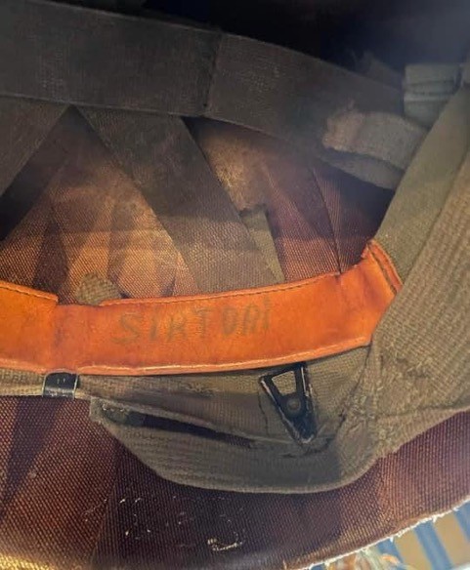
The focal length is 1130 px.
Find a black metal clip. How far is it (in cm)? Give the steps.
Location: (293, 403)
Edges: (280, 370), (308, 441)
Size in the image = sqrt((308 - 280)^2 + (441 - 370)^2) = 76 px
Actual size: about 2.6 cm
Distance = focal length * actual size / size in the image = 1130 * 2.6 / 76 = 38.7 cm
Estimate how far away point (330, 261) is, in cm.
41.6
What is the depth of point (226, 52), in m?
0.385
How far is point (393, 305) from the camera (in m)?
0.362
